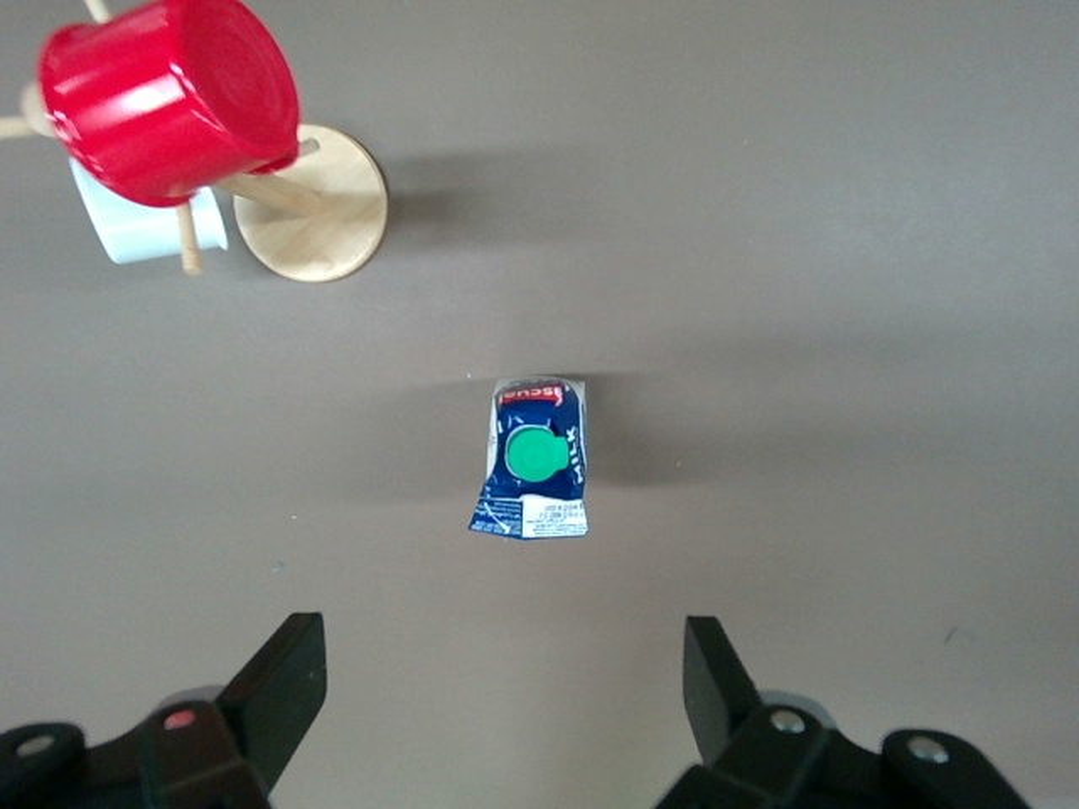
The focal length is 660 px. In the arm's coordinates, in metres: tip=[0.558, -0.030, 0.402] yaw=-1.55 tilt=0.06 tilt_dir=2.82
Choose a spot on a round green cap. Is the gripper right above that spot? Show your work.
Round green cap: at (536, 454)
Spot straight below the gripper: (534, 467)
Gap right in the image: about 0.002 m
Gap up in the image: about 0.008 m
Image right, in the arm's axes = (cos(yaw), sin(yaw)) = (cos(-1.55), sin(-1.55)) = (0.021, -1.000)
Image up, in the arm's axes = (-sin(yaw), cos(yaw)) = (1.000, 0.021)
Move = gap right * image right + gap up * image up = 0.002 * (0.021, -1.000) + 0.008 * (1.000, 0.021) = (0.008, -0.002) m
New position = tip + move = (0.558, -0.030) + (0.008, -0.002) = (0.566, -0.032) m
Length of the move = sqrt(0.008^2 + (-0.002)^2) = 0.008 m
Lined up (within 0.02 m)? 0.008 < 0.02, so yes
